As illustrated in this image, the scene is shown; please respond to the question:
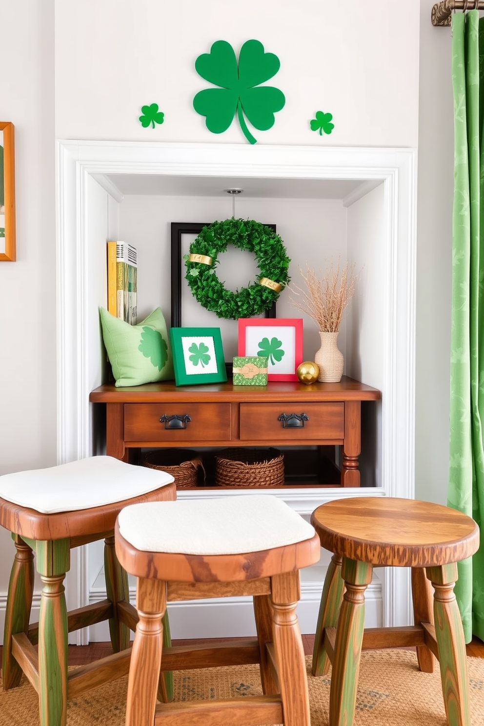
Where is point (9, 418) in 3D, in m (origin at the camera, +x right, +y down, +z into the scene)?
(-0.81, 0.19, 2.04)

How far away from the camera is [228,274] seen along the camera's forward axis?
2453mm

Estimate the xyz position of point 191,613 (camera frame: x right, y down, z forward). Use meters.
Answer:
(-0.17, 0.87, 2.05)

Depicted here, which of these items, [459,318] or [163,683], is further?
[459,318]

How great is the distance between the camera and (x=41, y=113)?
200 centimetres

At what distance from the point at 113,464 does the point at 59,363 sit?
0.44 m

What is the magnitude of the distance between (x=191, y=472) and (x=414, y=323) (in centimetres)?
94

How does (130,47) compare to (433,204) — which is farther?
(433,204)

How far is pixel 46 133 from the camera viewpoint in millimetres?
2004

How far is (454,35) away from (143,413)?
162cm

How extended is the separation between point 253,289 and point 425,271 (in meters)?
0.67

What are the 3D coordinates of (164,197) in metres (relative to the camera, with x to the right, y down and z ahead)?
(-0.32, -0.68, 2.41)

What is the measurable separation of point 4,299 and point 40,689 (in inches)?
47.6

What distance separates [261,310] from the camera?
2.40m

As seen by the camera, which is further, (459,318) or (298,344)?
(298,344)

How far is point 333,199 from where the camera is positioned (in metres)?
2.46

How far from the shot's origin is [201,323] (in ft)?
8.05

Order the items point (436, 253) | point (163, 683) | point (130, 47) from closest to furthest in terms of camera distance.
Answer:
point (163, 683)
point (130, 47)
point (436, 253)

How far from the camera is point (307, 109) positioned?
1.95 m

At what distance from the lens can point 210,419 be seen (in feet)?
6.54

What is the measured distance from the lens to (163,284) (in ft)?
8.04

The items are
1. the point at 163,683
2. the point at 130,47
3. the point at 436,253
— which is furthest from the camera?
the point at 436,253

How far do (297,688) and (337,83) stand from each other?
177cm
